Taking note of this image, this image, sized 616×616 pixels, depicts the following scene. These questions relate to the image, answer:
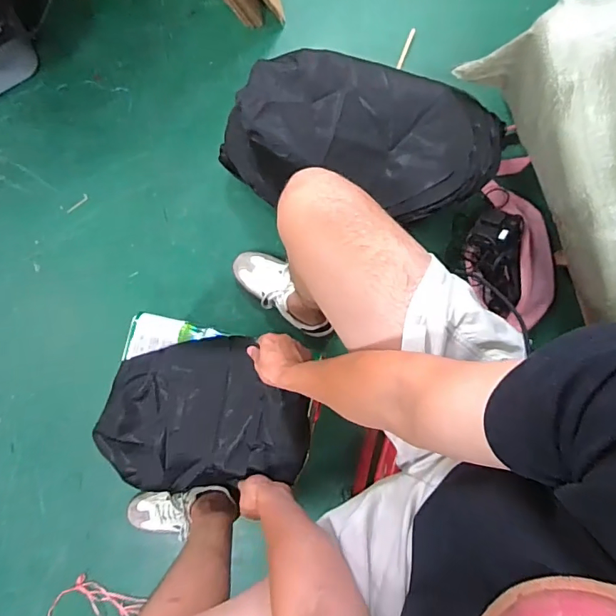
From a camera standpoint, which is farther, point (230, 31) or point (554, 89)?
point (230, 31)

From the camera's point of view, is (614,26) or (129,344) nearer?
(614,26)

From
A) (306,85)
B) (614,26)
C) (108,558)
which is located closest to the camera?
(614,26)

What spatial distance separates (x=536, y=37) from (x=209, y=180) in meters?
0.675

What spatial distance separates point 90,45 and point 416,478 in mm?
1235

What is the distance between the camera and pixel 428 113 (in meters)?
0.872

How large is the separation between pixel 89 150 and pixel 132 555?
37.44 inches

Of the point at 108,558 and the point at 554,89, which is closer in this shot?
the point at 554,89

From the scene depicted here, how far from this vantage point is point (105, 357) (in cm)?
107.6

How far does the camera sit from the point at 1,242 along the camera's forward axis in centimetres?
111.2

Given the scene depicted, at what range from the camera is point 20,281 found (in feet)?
3.596

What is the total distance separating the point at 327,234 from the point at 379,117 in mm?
457

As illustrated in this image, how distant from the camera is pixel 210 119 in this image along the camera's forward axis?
3.436ft

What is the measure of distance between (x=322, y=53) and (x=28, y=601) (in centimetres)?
129.1

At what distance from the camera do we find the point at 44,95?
113.6 cm

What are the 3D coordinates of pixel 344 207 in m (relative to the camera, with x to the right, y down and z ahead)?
(0.041, -0.112, 0.510)

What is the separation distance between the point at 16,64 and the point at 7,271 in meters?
0.496

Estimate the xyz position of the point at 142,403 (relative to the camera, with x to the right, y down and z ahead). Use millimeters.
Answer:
(-285, 165, 793)

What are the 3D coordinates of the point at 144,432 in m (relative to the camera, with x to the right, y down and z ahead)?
(-0.281, 0.214, 0.794)

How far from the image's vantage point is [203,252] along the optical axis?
105.3cm

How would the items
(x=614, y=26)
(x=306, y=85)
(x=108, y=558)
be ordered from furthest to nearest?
(x=108, y=558)
(x=306, y=85)
(x=614, y=26)

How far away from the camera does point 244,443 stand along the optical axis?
77.6 centimetres

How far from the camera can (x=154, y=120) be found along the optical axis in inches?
43.15
